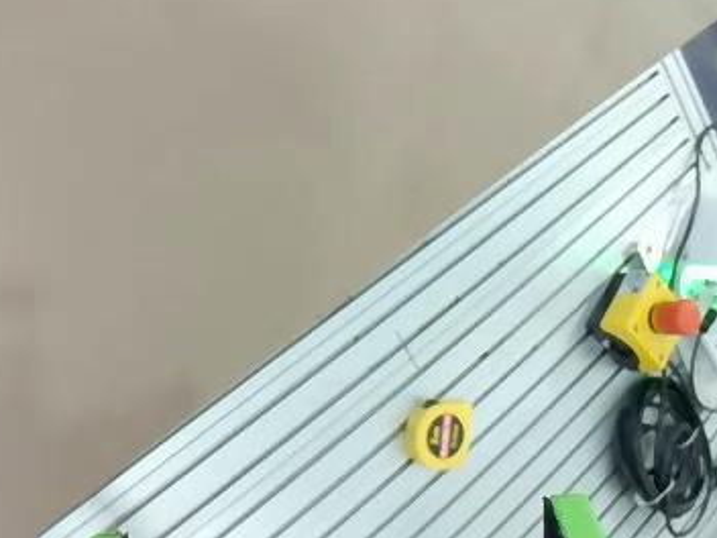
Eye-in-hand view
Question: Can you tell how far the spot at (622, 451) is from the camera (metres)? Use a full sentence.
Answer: The spot at (622, 451) is at a depth of 0.731 metres.

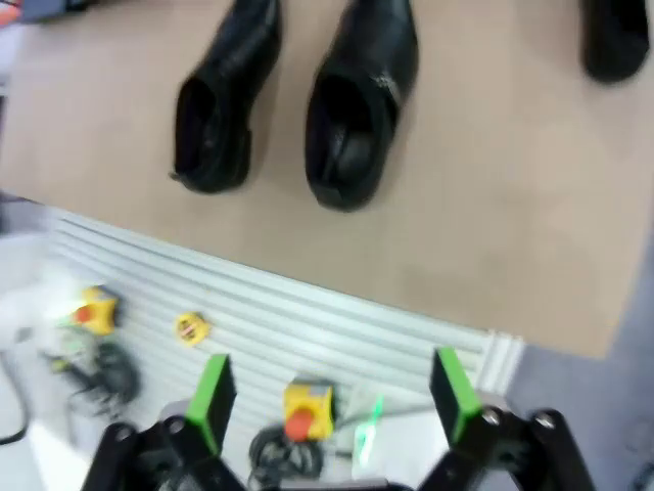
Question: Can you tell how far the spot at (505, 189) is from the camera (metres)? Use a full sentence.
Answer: The spot at (505, 189) is at a depth of 0.361 metres.

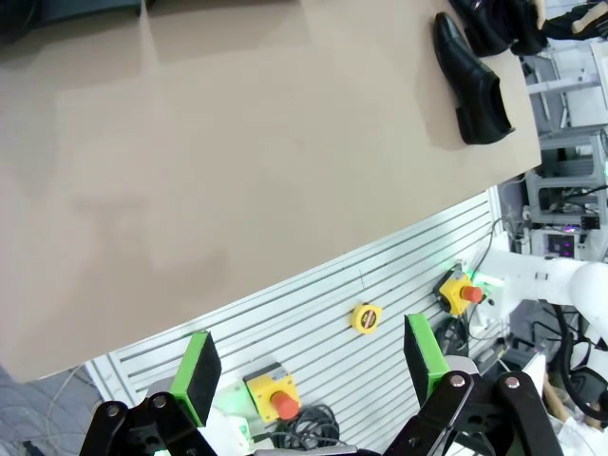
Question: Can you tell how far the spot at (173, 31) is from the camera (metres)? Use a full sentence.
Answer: The spot at (173, 31) is at a depth of 0.353 metres.

